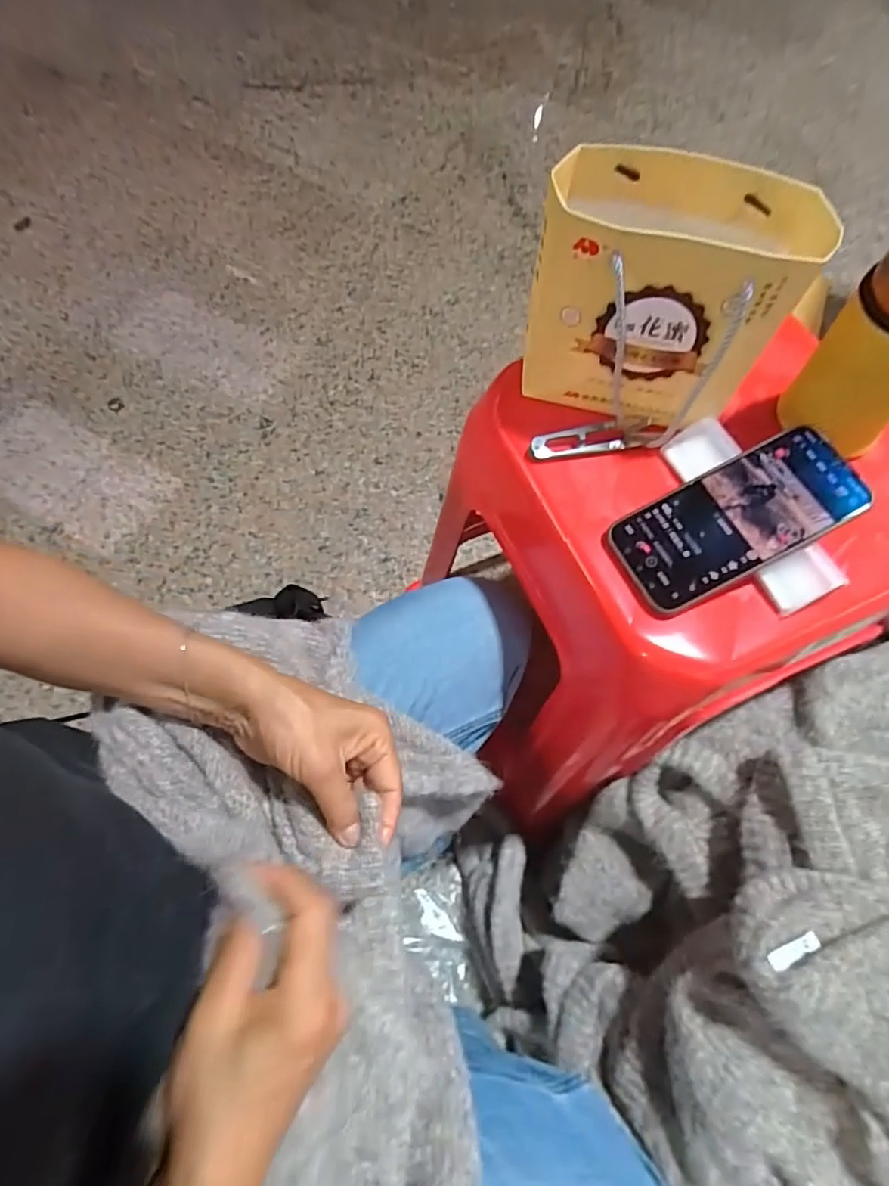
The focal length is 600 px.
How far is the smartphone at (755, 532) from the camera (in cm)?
41.3
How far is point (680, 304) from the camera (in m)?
0.376
